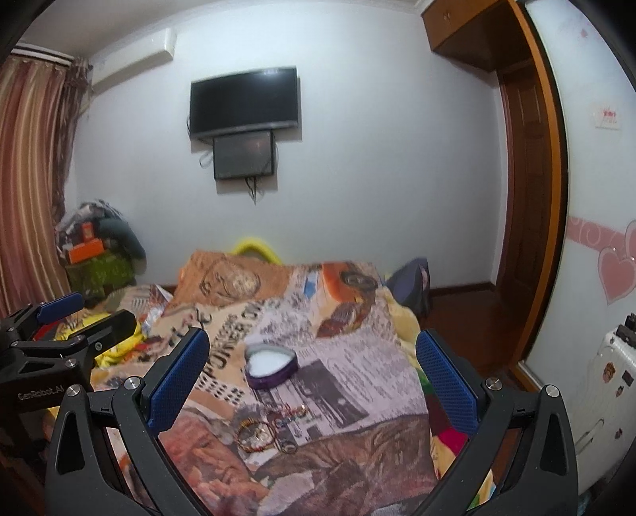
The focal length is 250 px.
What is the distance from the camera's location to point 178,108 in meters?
1.31

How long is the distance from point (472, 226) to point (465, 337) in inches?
36.29

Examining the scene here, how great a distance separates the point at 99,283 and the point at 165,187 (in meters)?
0.83

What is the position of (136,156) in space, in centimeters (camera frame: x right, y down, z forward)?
(-131.8, -80.3, 138.6)

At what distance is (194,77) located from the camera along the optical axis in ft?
4.07

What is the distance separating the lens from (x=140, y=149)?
137.3 cm

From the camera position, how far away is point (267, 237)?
1.65 m

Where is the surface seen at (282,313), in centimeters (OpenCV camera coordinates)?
(-7.0, 12.7, 60.0)

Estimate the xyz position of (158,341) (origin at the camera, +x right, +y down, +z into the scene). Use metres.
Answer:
(-0.448, 0.232, 0.596)

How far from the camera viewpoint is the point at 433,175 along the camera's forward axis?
1.54 m

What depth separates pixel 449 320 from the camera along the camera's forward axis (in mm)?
1515

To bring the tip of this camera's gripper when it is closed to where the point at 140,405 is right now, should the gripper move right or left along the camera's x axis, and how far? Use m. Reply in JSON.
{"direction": "left", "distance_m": 0.058}

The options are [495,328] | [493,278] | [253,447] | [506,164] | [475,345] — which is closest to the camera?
[253,447]

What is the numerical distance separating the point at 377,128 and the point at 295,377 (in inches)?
62.55

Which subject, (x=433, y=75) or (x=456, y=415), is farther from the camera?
(x=433, y=75)

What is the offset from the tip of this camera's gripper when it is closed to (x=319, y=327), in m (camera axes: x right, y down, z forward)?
(0.021, 0.118, 0.436)

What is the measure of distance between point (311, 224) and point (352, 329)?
114.4cm

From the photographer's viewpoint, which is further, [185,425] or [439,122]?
[439,122]

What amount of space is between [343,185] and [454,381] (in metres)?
1.59

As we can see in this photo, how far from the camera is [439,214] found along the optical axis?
5.385 ft

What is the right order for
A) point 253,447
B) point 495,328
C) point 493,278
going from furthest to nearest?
point 493,278, point 495,328, point 253,447

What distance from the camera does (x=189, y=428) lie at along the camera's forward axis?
24.8 centimetres

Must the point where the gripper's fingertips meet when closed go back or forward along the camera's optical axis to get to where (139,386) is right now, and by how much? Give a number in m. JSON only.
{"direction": "back", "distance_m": 0.066}

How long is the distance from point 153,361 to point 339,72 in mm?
1823

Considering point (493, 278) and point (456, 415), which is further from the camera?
point (493, 278)

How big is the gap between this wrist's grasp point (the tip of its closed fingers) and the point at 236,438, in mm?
267

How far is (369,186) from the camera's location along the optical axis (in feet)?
5.13
